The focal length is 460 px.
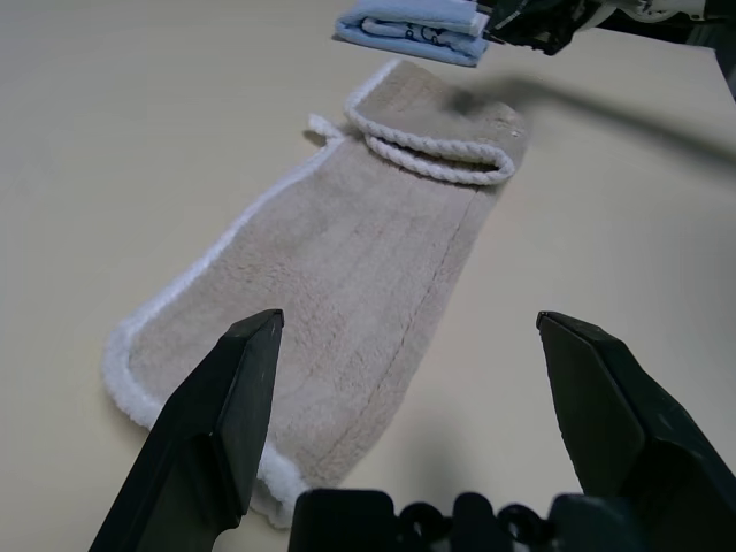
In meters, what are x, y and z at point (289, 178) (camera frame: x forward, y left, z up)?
(0.287, 0.051, 0.065)

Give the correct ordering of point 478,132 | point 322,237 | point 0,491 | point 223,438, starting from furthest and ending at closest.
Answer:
point 478,132 > point 322,237 > point 0,491 > point 223,438

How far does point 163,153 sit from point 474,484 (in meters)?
0.285

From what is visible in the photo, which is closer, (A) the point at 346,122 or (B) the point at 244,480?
(B) the point at 244,480

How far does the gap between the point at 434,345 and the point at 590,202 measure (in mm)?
192

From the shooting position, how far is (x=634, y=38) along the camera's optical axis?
664mm

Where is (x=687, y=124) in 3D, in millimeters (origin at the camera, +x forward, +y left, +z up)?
(458, -324, 161)

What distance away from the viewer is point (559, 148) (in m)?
0.388

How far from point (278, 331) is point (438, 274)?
0.466 ft

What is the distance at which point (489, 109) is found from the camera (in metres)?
0.373

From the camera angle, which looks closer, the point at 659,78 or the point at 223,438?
the point at 223,438

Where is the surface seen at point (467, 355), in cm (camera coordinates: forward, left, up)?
(21.9, -4.7, -3.6)

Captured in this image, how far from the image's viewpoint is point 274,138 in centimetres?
34.6

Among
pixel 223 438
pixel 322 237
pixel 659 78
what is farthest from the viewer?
pixel 659 78

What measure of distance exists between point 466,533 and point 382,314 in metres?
0.161

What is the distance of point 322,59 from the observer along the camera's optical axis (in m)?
0.483

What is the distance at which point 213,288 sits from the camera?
0.215 meters

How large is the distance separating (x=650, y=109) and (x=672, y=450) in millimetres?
522

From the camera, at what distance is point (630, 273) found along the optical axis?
0.914ft

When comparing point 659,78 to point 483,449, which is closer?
point 483,449

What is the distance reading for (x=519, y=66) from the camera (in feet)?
1.754

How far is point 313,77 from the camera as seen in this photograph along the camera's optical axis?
17.36 inches
